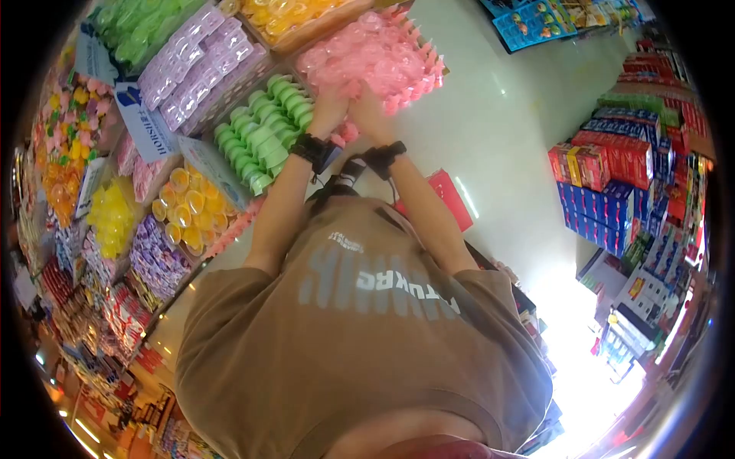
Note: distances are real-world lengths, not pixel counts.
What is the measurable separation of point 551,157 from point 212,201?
86.99 inches

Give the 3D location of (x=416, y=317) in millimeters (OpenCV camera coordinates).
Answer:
(50, 91, 213)

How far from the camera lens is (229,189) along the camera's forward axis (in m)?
0.501

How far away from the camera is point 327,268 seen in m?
0.259

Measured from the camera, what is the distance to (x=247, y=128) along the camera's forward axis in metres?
0.525

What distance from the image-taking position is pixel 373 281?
0.260m

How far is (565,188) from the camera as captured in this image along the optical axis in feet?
4.930

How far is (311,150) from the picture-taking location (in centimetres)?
38.2

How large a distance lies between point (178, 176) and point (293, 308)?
0.592m

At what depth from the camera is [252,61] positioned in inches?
15.20

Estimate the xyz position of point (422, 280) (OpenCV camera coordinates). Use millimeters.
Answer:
(77, 75, 303)

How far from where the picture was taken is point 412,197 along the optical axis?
38.0 centimetres

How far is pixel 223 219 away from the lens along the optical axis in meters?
0.589

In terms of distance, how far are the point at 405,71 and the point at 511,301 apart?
549 mm

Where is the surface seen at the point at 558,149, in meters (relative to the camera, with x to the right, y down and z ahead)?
(1.631, -0.637, 1.408)
